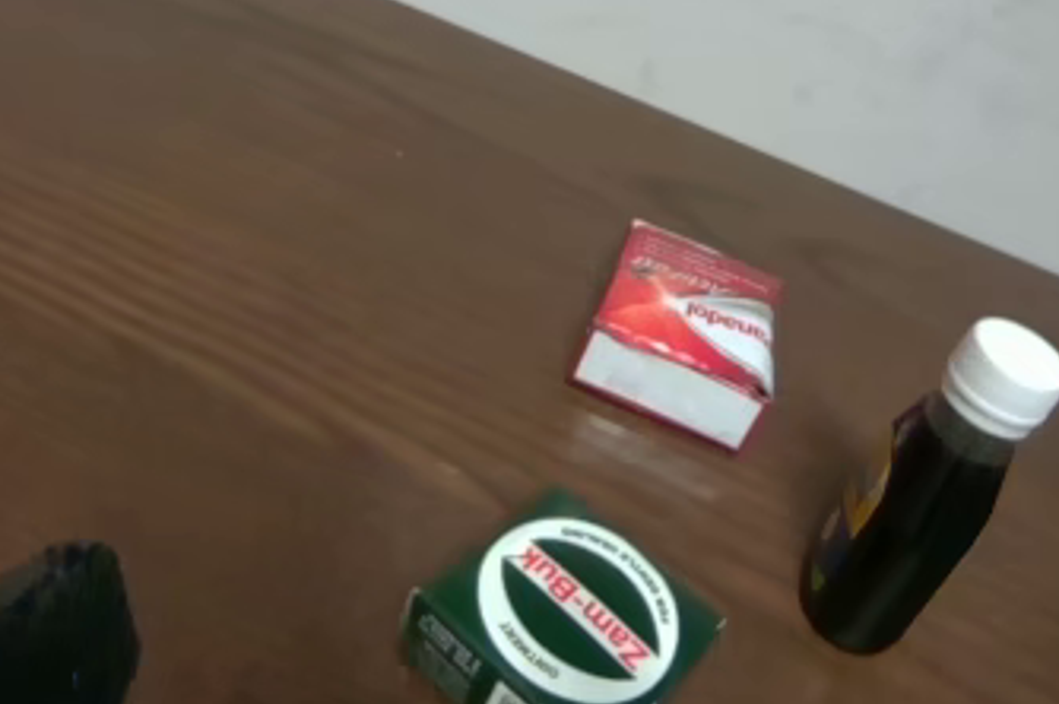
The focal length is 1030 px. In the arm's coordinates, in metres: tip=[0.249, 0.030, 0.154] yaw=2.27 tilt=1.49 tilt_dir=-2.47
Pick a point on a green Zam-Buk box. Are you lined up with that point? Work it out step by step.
Green Zam-Buk box: pixel (556, 632)
Spot straight below the gripper: below the picture
Offset right in the picture ≈ 0.040 m
Offset up in the picture ≈ 0.104 m
Picture right, in the arm's axes = (cos(yaw), sin(yaw)) = (cos(2.27), sin(2.27)) = (-0.644, 0.765)
Picture up, in the arm's axes = (-sin(yaw), cos(yaw)) = (-0.765, -0.644)
Move = offset right × picture right + offset up × picture up = 0.040 × (-0.644, 0.765) + 0.104 × (-0.765, -0.644) = (-0.105, -0.036) m
Target = tip + move = (0.249, 0.030) + (-0.105, -0.036) = (0.144, -0.006) m
Distance to move = √((-0.105)² + (-0.036)²) = 0.111 m
Lined up (within 0.02 m)? 0.111 ≥ 0.02, so no
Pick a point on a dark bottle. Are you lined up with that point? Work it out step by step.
Dark bottle: pixel (908, 521)
Spot straight below the gripper: below the picture
Offset right in the picture ≈ 0.136 m
Offset up in the picture ≈ 0.147 m
Picture right, in the arm's axes = (cos(yaw), sin(yaw)) = (cos(2.27), sin(2.27)) = (-0.644, 0.765)
Picture up, in the arm's axes = (-sin(yaw), cos(yaw)) = (-0.765, -0.644)
Move = offset right × picture right + offset up × picture up = 0.136 × (-0.644, 0.765) + 0.147 × (-0.765, -0.644) = (-0.200, 0.009) m
Target = tip + move = (0.249, 0.030) + (-0.200, 0.009) = (0.049, 0.039) m
Distance to move = √((-0.200)² + 0.009²) = 0.200 m
Lined up (within 0.02 m)? 0.200 ≥ 0.02, so no
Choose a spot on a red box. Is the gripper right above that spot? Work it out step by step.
Red box: pixel (673, 359)
Spot straight below the gripper: below the picture
Offset right in the picture ≈ 0.078 m
Offset up in the picture ≈ 0.225 m
Picture right, in the arm's axes = (cos(yaw), sin(yaw)) = (cos(2.27), sin(2.27)) = (-0.644, 0.765)
Picture up, in the arm's axes = (-sin(yaw), cos(yaw)) = (-0.765, -0.644)
Move = offset right × picture right + offset up × picture up = 0.078 × (-0.644, 0.765) + 0.225 × (-0.765, -0.644) = (-0.222, -0.085) m
Target = tip + move = (0.249, 0.030) + (-0.222, -0.085) = (0.027, -0.055) m
Distance to move = √((-0.222)² + (-0.085)²) = 0.238 m
Lined up (within 0.02 m)? 0.238 ≥ 0.02, so no
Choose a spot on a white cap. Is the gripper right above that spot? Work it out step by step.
White cap: pixel (1006, 366)
Spot straight below the gripper: below the picture
Offset right in the picture ≈ 0.137 m
Offset up in the picture ≈ 0.154 m
Picture right, in the arm's axes = (cos(yaw), sin(yaw)) = (cos(2.27), sin(2.27)) = (-0.644, 0.765)
Picture up, in the arm's axes = (-sin(yaw), cos(yaw)) = (-0.765, -0.644)
Move = offset right × picture right + offset up × picture up = 0.137 × (-0.644, 0.765) + 0.154 × (-0.765, -0.644) = (-0.206, 0.006) m
Target = tip + move = (0.249, 0.030) + (-0.206, 0.006) = (0.043, 0.036) m
Distance to move = √((-0.206)² + 0.006²) = 0.206 m
Lined up (within 0.02 m)? 0.206 ≥ 0.02, so no
